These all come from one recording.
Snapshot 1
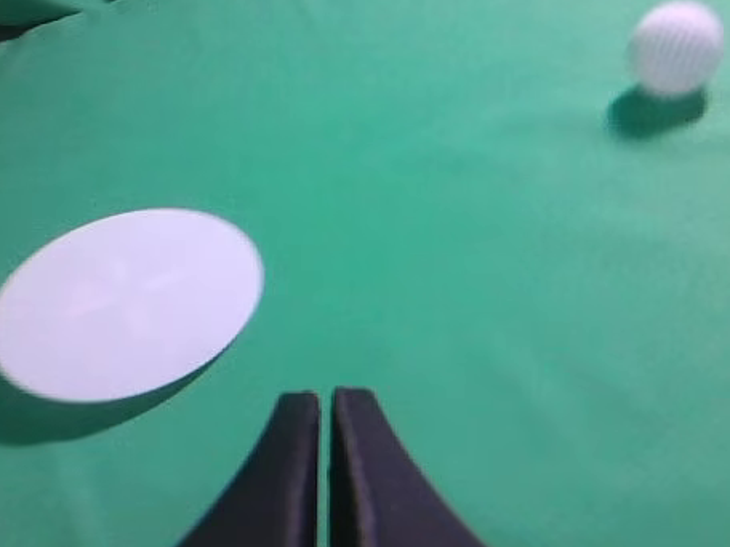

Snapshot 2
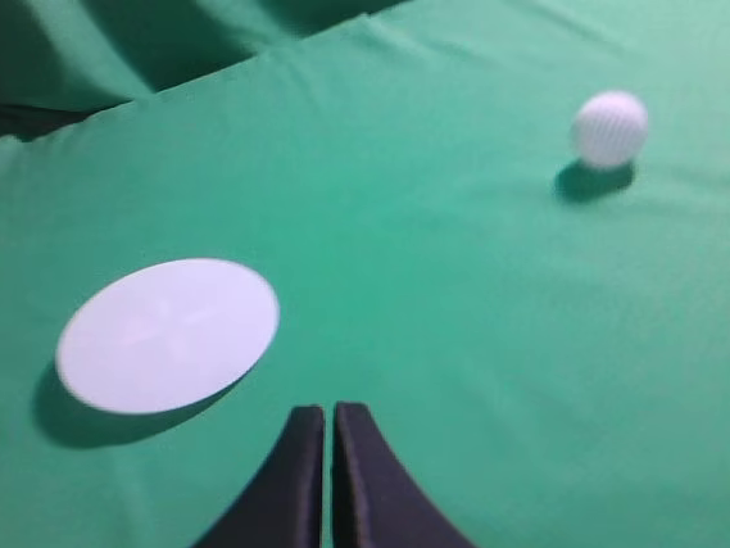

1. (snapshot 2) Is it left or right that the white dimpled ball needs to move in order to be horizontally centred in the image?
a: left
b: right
a
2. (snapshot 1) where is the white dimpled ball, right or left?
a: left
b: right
b
